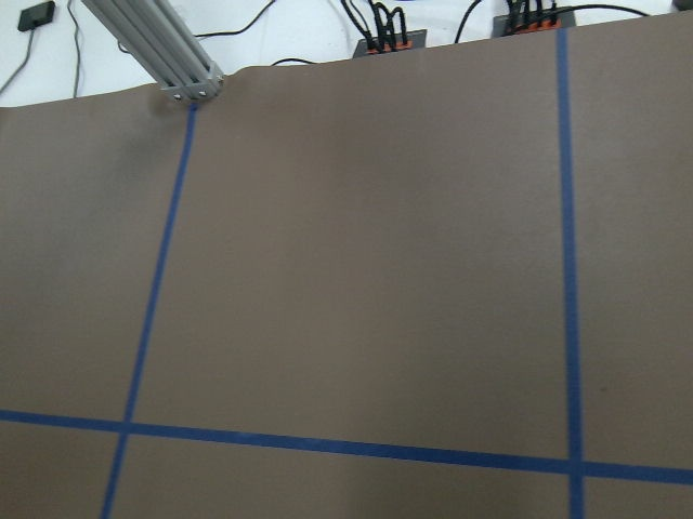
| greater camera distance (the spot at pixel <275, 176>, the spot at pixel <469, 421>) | spot at pixel <275, 176> |
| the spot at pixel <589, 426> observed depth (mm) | 371 |
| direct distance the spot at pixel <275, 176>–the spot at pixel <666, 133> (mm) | 364 |
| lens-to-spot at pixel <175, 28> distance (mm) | 502 |
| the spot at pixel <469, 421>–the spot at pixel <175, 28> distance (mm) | 462 |
